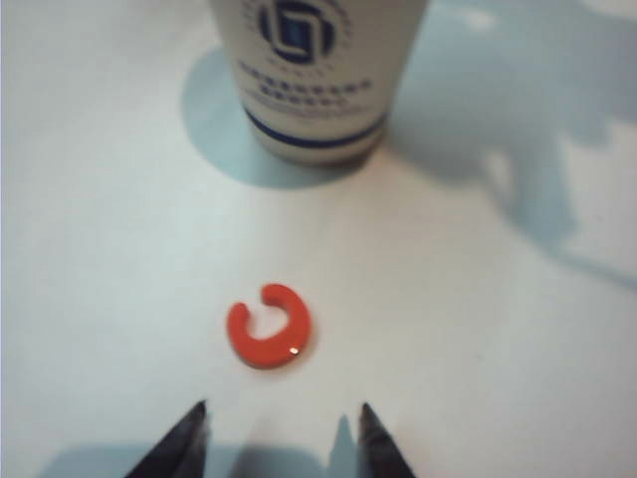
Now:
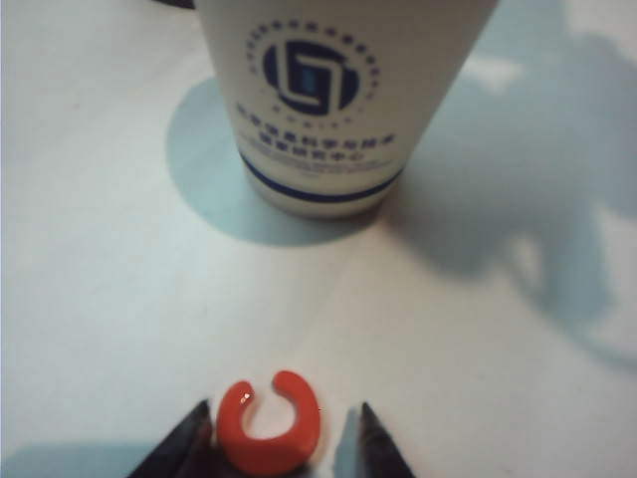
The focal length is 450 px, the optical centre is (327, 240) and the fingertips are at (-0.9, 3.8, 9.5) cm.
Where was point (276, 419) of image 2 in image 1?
[273, 323]
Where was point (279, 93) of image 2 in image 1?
[272, 46]
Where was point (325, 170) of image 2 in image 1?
[317, 116]
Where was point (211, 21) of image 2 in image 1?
out of view
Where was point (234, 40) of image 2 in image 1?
[233, 2]
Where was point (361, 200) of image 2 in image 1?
[351, 146]
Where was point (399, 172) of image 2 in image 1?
[383, 119]
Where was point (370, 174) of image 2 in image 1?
[355, 119]
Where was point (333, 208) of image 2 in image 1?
[327, 154]
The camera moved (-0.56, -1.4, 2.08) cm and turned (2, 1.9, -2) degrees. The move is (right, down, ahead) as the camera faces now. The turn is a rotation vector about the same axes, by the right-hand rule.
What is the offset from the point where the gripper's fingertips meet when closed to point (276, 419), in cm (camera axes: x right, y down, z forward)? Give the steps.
In image 1: (273, 323)
Lens distortion: small
With the camera's turn undone = (273, 323) rotated by (-2, -1.9, 2) degrees = (254, 338)
Shift in y = 338 - 419 = -81 px
Pixels from centre = 338 - 240 = 98 px
Depth = (focal length · move down - pixels from centre · move ahead) / shift = (450 · (-1.4) - 98 · 2.08) / (-81) = (-630 - 203.84) / (-81) = -833.84 / (-81) = 10.3 cm
Right of the camera = (x - centre x) · depth / focal length = (276 - 327) · 10.3 / 450 = -1.2 cm
Down from the camera = (y - centre y) · depth / focal length = (419 - 240) · 10.3 / 450 = 4.1 cm
Offset = (right, down, depth) - fingertips = (-1.2, 4.1, 10.3) - (-0.9, 3.8, 9.5) = (-0.3, 0.3, 0.8) cm
Would the fingertips close on that exact spot? maybe
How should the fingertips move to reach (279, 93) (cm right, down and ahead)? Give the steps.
In image 1: (272, 46)
Lens distortion: small
With the camera's turn undone = (272, 46) rotated by (-2, -1.9, 2) degrees = (264, 62)
Shift in y = 62 - 93 = -31 px
Pixels from centre = 62 - 240 = -178 px
Depth = (focal length · move down - pixels from centre · move ahead) / shift = (450 · (-1.4) - (-178) · 2.08) / (-31) = (-630 - (-370.24)) / (-31) = -259.76 / (-31) = 8.4 cm
Right of the camera = (x - centre x) · depth / focal length = (279 - 327) · 8.4 / 450 = -0.9 cm
Down from the camera = (y - centre y) · depth / focal length = (93 - 240) · 8.4 / 450 = -2.7 cm
Offset = (right, down, depth) - fingertips = (-0.9, -2.7, 8.4) - (-0.9, 3.8, 9.5) = (0.0, -6.5, -1.1) cm
Would the fingertips close on that exact spot? no
